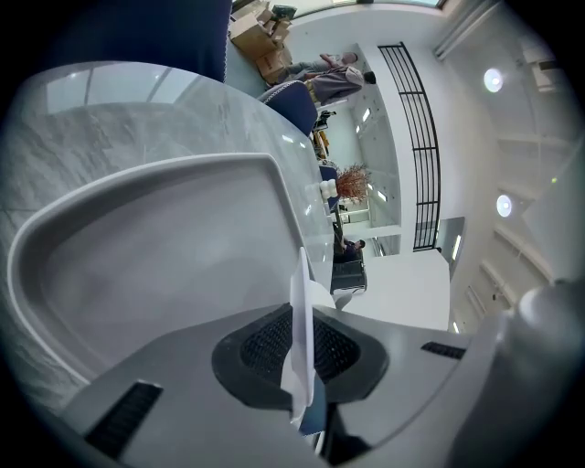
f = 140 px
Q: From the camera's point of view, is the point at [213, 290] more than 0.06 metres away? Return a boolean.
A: True
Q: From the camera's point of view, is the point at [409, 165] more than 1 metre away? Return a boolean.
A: True
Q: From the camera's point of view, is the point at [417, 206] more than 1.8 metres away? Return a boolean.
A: True
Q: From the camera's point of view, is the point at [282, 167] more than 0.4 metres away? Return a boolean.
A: False
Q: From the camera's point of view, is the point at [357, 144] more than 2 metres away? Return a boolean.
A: True
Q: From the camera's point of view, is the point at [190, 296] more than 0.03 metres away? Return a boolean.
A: True
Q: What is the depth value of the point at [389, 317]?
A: 2.17 metres.
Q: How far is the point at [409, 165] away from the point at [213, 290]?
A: 4.25 metres.
